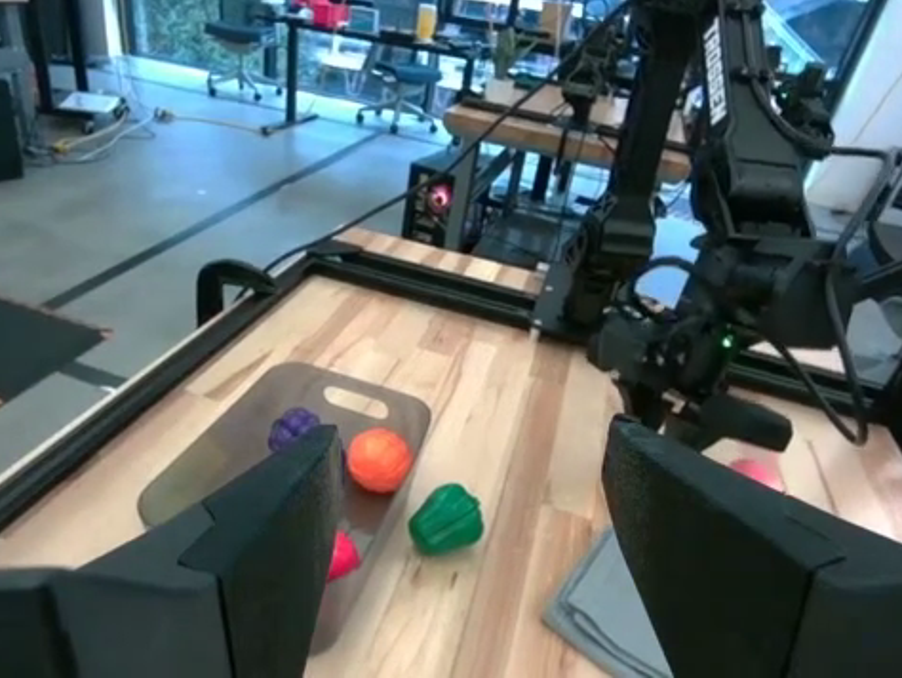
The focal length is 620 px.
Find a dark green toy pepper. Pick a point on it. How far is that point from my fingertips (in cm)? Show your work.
Where the fingertips would meet: pixel (469, 449), depth ≈ 11.0 cm
Dark green toy pepper: pixel (446, 522), depth ≈ 44.8 cm
Ahead = object depth − fingertip depth = 44.8 − 11.0 = 33.8 cm
Right of the fingertips ≈ 1.5 cm
Down from the fingertips ≈ 11.3 cm
Total distance = √(ahead² + right² + down²) = √(33.8² + 1.5² + 11.3²) = 35.7 cm
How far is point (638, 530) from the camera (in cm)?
9.1
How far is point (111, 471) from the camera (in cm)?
49.2
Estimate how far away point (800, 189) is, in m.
0.466
